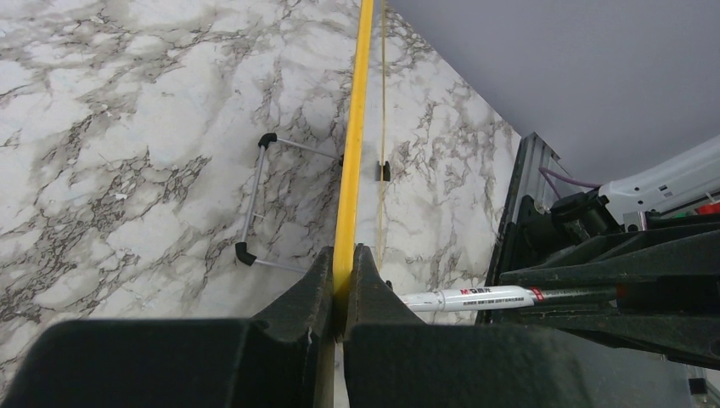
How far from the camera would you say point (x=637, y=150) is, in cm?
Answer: 75.6
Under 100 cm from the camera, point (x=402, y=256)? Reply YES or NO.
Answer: YES
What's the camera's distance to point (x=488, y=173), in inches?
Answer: 26.0
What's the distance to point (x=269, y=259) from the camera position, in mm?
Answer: 366
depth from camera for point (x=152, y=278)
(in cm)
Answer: 30.3
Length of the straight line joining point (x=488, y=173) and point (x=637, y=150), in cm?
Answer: 36.1
